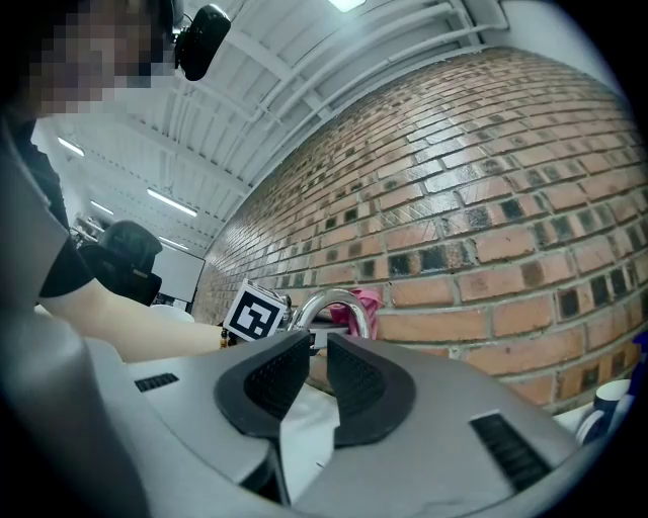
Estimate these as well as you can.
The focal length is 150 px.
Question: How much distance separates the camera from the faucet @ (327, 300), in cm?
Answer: 18.5 centimetres from the camera.

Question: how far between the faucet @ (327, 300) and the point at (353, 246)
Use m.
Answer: Around 0.241 metres.

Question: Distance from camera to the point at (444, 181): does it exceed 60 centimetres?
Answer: No

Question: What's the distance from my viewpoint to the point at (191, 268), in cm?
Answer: Roughly 235.9 centimetres from the viewpoint.

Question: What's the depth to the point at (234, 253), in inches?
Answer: 49.2 inches or so.

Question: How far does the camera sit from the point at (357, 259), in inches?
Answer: Somewhere near 14.7 inches.

